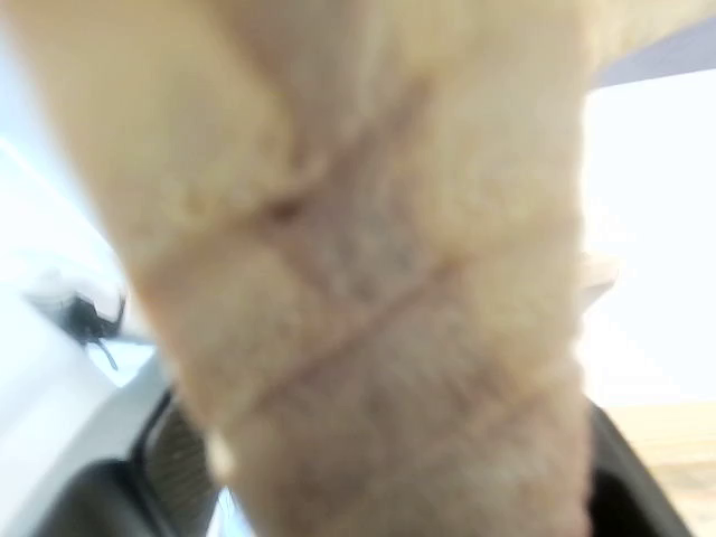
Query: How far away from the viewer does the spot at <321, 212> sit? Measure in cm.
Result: 4.6 cm or so.
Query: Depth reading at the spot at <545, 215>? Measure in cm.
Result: It's about 4.9 cm away.
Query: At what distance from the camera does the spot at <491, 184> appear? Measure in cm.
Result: Maybe 4.8 cm.
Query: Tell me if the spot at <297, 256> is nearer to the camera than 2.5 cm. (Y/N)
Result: N
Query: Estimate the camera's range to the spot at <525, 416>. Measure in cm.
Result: The spot at <525, 416> sits about 4.8 cm away.
